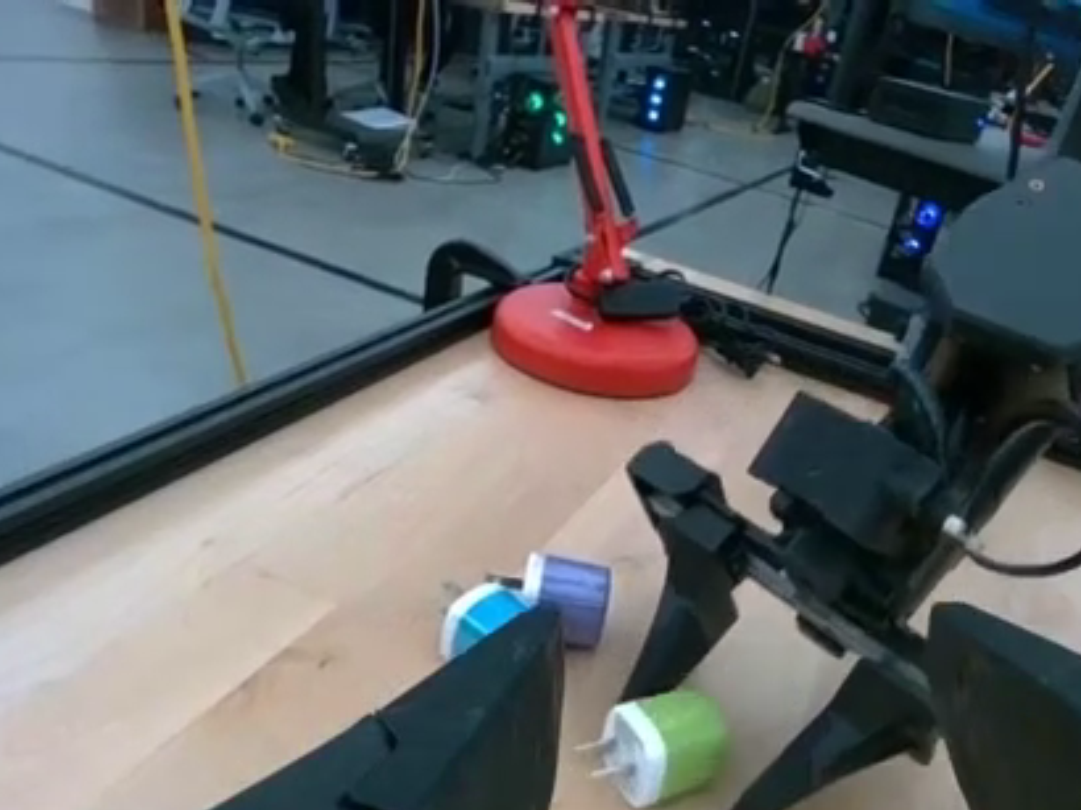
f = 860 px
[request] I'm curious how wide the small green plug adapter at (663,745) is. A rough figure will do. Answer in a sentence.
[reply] It's about 4 cm across.
